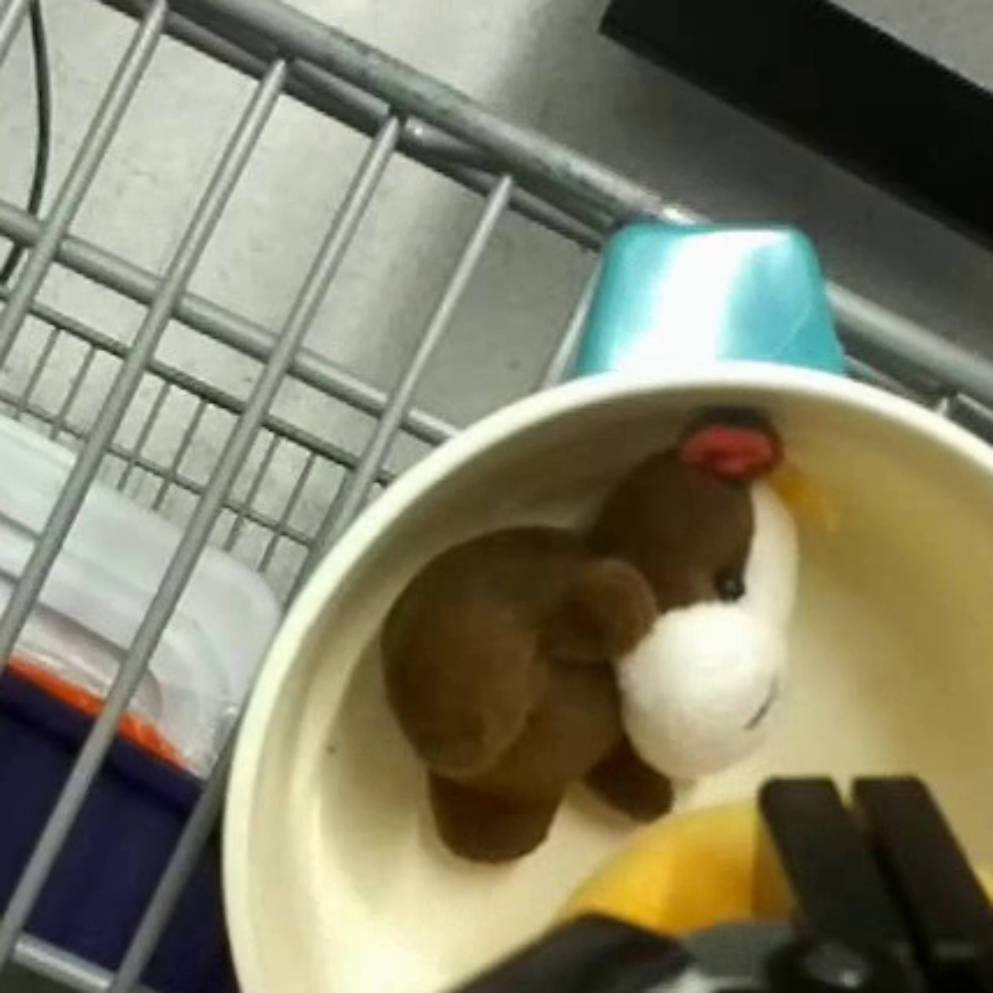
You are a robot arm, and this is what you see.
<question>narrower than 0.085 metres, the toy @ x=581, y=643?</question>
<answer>yes</answer>
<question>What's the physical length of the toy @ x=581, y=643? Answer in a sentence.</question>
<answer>That's around 0.060 metres.</answer>
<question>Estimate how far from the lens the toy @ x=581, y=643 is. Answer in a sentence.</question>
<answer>The depth is 0.227 metres.</answer>
